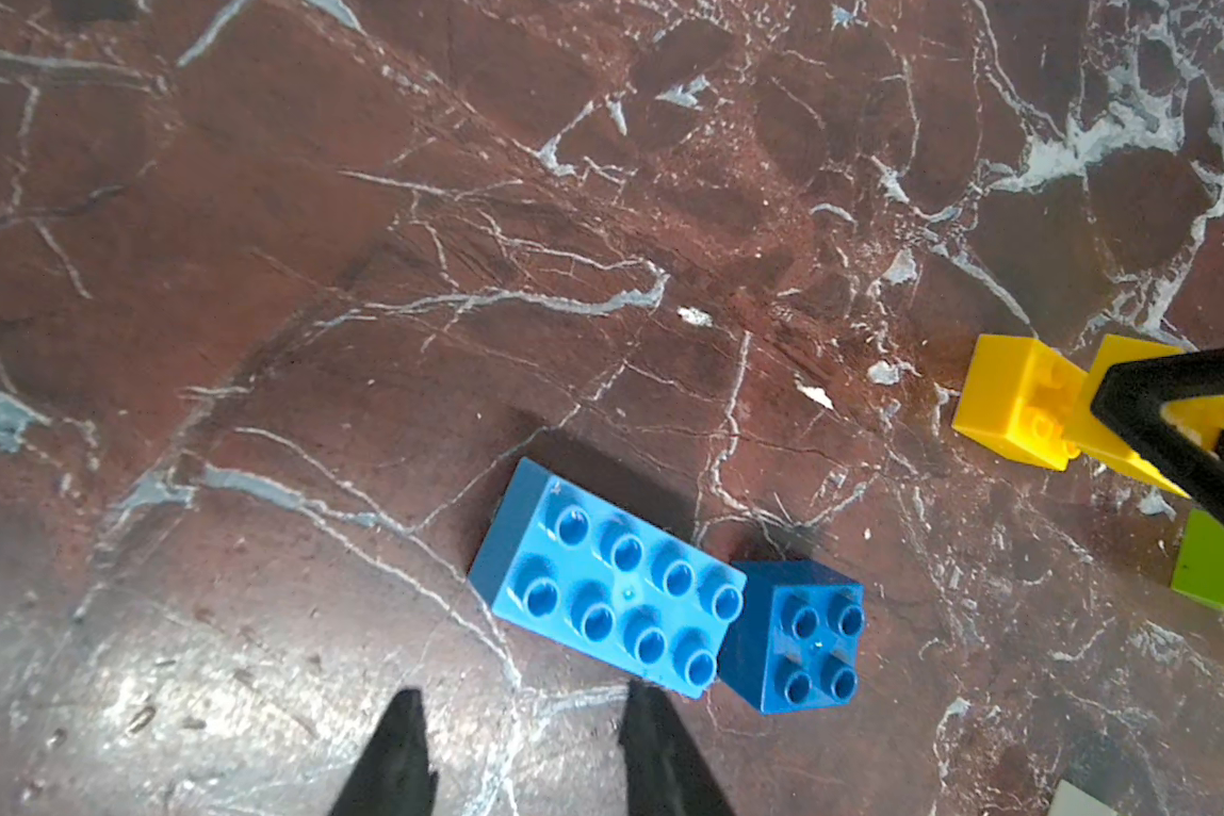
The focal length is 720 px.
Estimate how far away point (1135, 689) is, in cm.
28.3
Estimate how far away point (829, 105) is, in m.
0.214
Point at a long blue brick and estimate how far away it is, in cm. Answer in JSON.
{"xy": [580, 573], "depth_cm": 16.6}
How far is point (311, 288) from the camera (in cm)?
16.0
